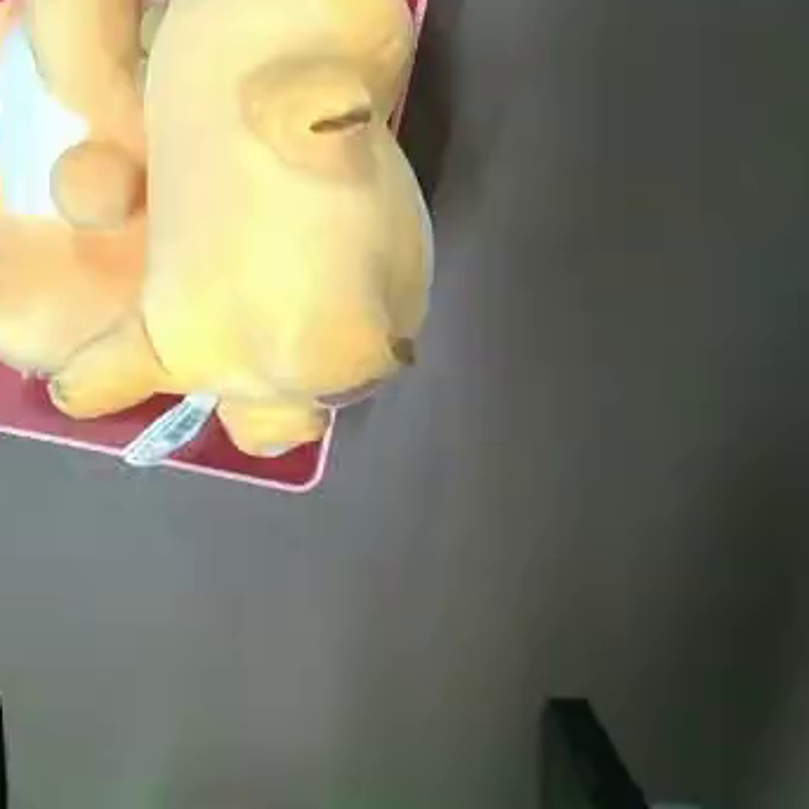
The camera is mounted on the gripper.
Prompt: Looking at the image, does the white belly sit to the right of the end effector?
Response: nope

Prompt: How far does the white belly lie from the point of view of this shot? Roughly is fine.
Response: 44 centimetres

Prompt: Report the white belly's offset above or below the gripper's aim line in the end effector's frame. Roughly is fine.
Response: up by 15 centimetres

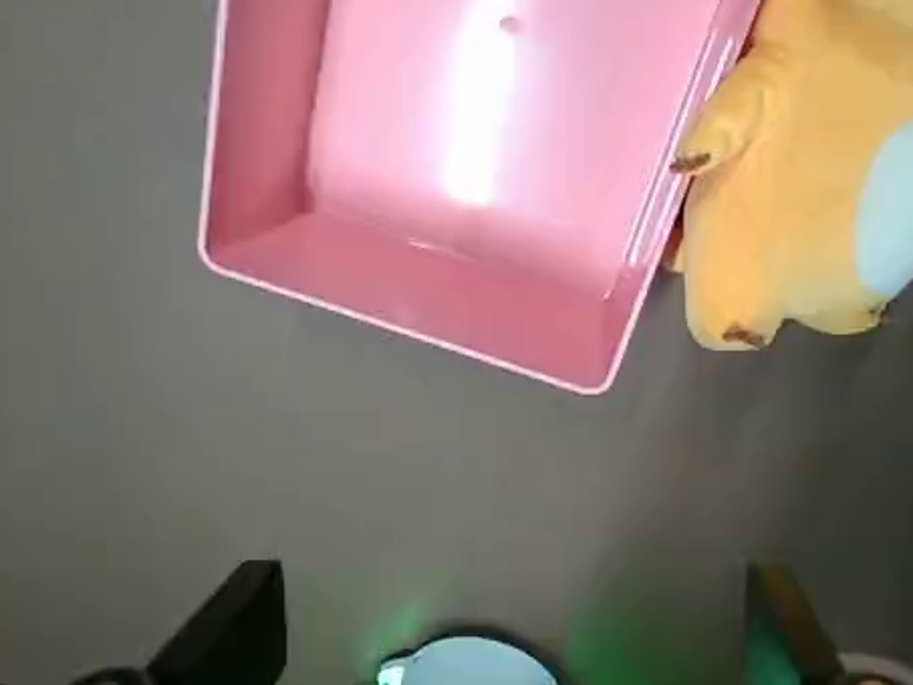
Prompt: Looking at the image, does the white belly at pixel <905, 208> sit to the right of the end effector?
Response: yep

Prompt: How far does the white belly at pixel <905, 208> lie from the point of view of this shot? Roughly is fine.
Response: 35 centimetres

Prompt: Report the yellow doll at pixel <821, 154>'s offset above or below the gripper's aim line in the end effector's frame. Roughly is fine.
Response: up by 10 centimetres

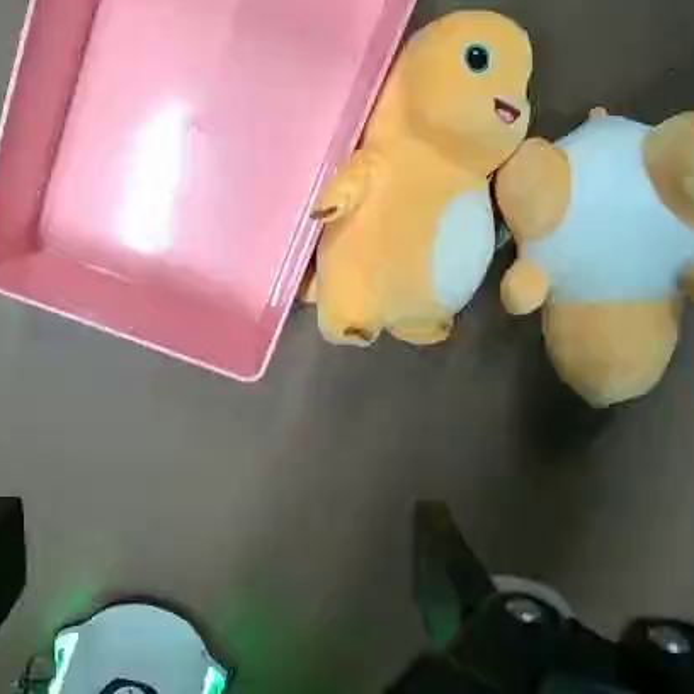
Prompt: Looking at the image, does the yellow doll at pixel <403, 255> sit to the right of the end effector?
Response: yep

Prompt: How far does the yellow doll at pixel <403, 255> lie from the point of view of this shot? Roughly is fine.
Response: 45 centimetres

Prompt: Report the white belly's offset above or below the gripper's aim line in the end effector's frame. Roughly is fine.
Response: up by 6 centimetres

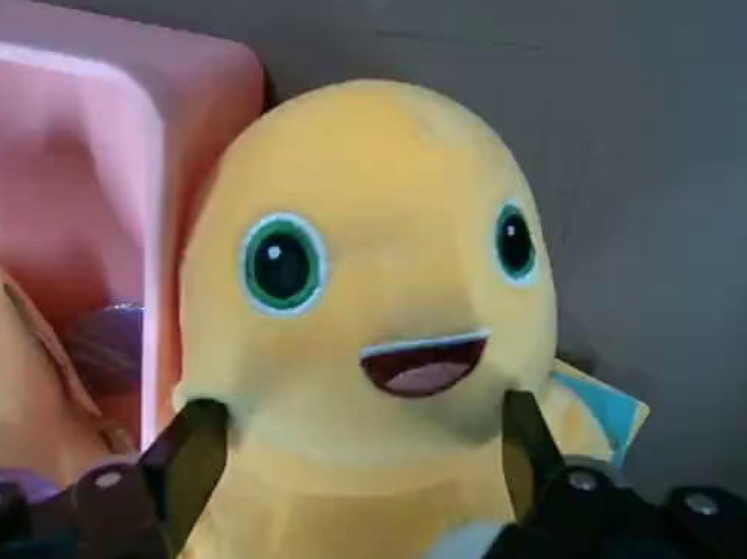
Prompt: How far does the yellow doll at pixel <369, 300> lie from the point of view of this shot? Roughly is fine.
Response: 13 centimetres

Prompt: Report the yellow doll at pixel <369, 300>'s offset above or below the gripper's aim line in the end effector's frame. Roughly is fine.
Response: up by 4 centimetres

